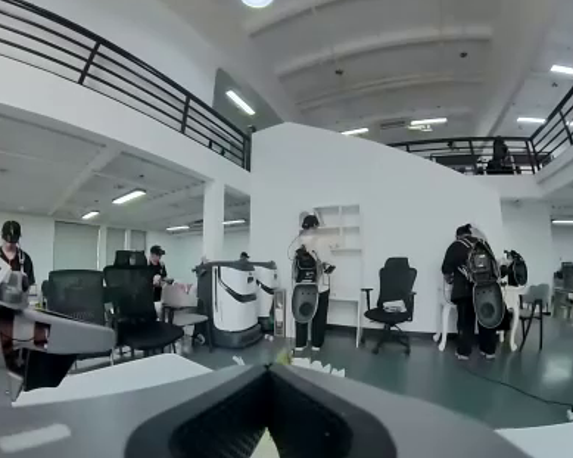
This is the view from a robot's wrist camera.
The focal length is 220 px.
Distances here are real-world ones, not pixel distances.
[request] Report the point-to-point distance between the point at (379, 264) and the point at (380, 223). Roughly is fine. Answer in a sentence.
[reply] The distance separating the point at (379, 264) and the point at (380, 223) is roughly 2 feet.
[request] From the point at (426, 390), how far is the point at (217, 115)? Roughly is fine. Answer in a sentence.
[reply] The distance separating the point at (426, 390) and the point at (217, 115) is roughly 15 feet.
[request] How far off is the point at (461, 159) from whoever took this picture? Roughly is fine. Answer in a sentence.
[reply] Relative to the camera, the point at (461, 159) sits at a depth of 12 feet.
[request] How far does the point at (217, 115) lie from the point of view of this shot? Roughly is fine. Answer in a sentence.
[reply] The distance from the camera to the point at (217, 115) is 12 feet.
[request] Find the depth of the point at (380, 223). Roughly is fine. Answer in a sentence.
[reply] Measured from the camera, the point at (380, 223) is 10 feet away.
[request] I want to know how far the point at (142, 276) is from the camera. Roughly is fine. Answer in a sentence.
[reply] In camera coordinates, the point at (142, 276) has a depth of 6 feet.
[request] Which of the two, the point at (379, 264) or the point at (448, 162), is further from the camera? Answer in a sentence.
[reply] In terms of distance to the camera, between the point at (379, 264) and the point at (448, 162) the larger belongs to the point at (448, 162).
[request] Distance of the point at (426, 390) from the lens? Roughly is fine. Answer in a sentence.
[reply] Seen from the camera, the point at (426, 390) lies at a depth of 5 feet.
